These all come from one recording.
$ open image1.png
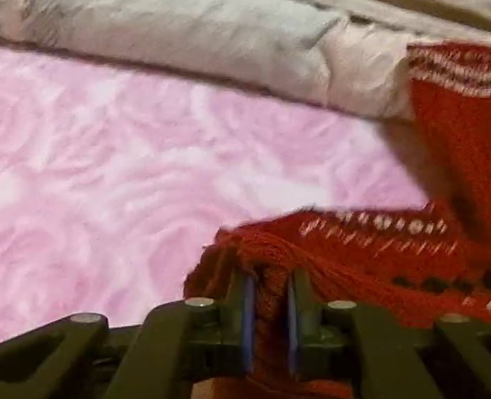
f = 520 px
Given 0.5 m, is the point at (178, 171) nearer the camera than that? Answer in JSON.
{"value": true}

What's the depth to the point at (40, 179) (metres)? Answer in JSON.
{"value_m": 0.330}

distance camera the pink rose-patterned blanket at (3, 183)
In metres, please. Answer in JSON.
{"value_m": 0.322}

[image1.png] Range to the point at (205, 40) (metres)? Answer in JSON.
{"value_m": 0.397}

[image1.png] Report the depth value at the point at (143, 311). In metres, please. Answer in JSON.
{"value_m": 0.283}

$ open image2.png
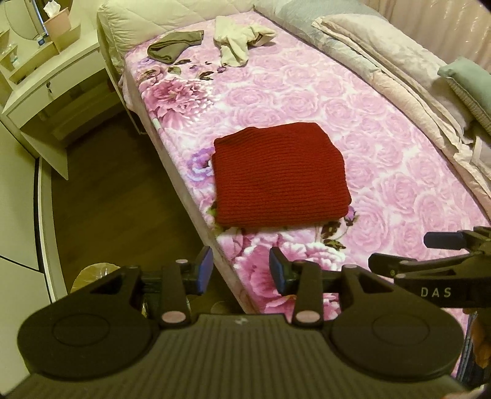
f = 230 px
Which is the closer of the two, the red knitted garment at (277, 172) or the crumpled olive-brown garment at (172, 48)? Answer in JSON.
{"value": "red knitted garment"}

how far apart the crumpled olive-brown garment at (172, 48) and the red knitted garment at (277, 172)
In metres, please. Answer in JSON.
{"value_m": 0.745}

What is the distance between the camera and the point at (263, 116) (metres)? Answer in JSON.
{"value_m": 0.601}

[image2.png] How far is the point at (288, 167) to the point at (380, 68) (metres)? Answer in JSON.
{"value_m": 0.621}

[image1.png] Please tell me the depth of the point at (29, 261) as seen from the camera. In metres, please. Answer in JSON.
{"value_m": 0.288}

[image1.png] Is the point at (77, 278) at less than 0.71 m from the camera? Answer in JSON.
{"value": true}

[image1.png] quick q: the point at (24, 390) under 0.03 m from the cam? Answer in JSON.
{"value": false}

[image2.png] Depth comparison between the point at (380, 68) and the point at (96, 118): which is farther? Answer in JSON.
{"value": "point at (96, 118)"}

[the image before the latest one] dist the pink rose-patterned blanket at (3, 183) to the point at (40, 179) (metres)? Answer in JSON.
{"value_m": 0.027}

